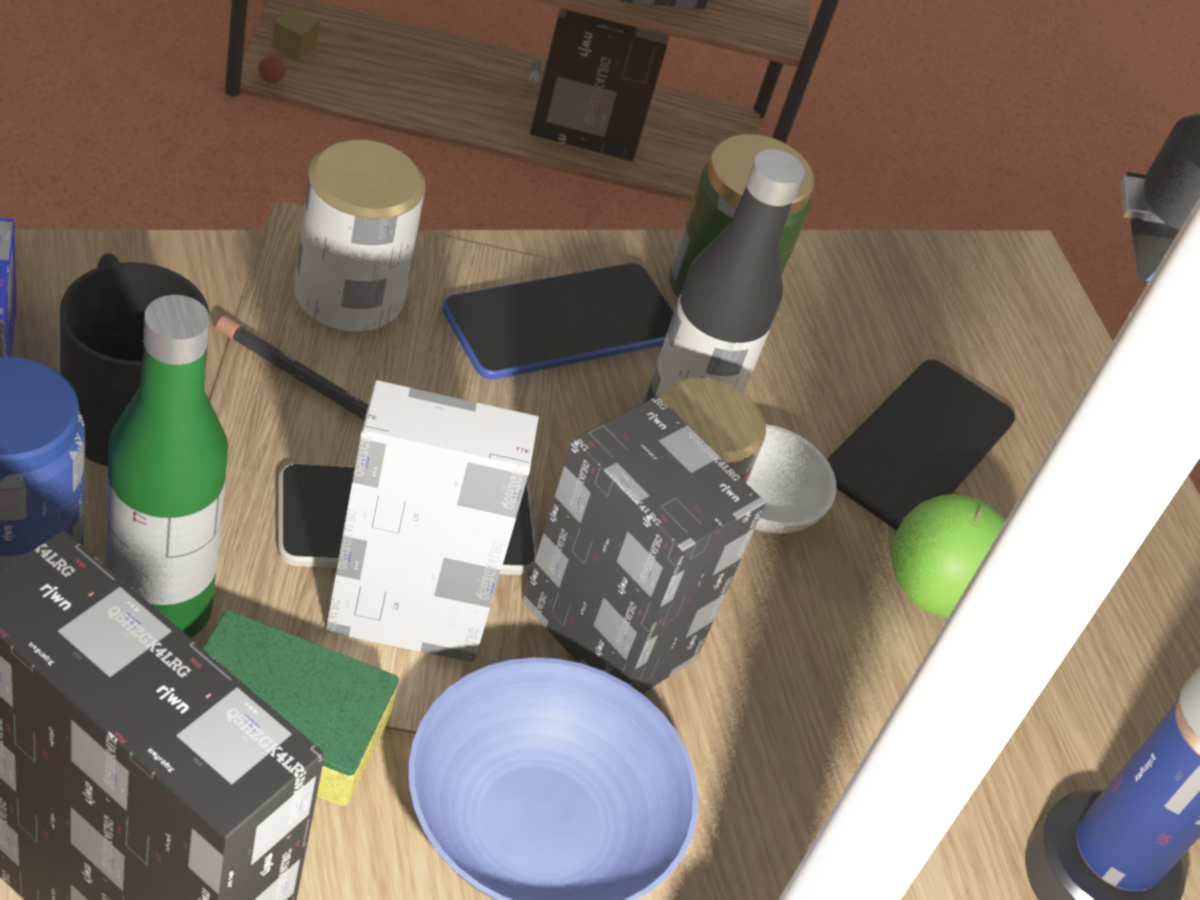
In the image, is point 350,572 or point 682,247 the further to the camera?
point 682,247

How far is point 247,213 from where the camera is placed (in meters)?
2.428

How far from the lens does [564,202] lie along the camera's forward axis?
2586 mm

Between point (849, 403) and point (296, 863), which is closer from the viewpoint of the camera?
point (296, 863)

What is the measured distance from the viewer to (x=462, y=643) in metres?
1.036

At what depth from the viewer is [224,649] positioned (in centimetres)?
97.4

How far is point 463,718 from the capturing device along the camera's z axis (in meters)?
0.991

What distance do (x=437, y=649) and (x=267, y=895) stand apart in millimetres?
267

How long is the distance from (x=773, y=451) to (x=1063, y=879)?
34.1 centimetres

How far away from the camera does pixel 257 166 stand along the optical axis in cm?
249.5

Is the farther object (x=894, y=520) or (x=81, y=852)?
(x=894, y=520)

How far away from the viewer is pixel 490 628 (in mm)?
1068

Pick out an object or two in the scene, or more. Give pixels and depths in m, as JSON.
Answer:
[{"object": "phone", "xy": [919, 442], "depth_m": 1.244}, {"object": "can", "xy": [358, 235], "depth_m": 1.135}]

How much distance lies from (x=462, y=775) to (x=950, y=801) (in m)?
0.360

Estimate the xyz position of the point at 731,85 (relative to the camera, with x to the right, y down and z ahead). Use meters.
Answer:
(0.209, -0.578, 2.864)

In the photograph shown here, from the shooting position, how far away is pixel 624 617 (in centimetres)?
100.7

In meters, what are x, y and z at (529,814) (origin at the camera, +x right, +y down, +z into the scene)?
(-0.039, 0.199, 0.986)

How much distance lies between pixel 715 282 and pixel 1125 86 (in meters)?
2.253
